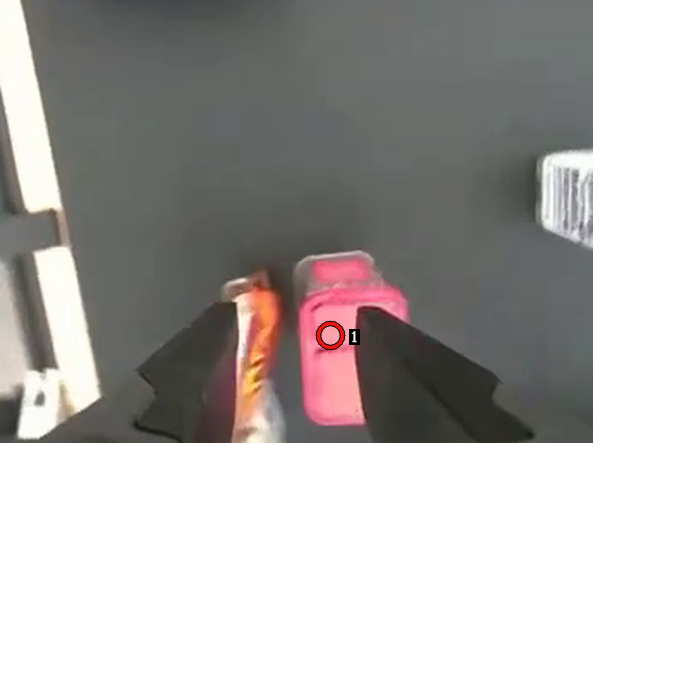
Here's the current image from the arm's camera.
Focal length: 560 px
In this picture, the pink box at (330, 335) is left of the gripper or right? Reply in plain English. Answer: Pretty sure it's right.
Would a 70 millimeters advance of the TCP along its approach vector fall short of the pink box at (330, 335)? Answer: Yes.
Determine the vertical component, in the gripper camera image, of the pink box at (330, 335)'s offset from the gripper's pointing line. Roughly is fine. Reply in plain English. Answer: Jog 83 millimeters down.
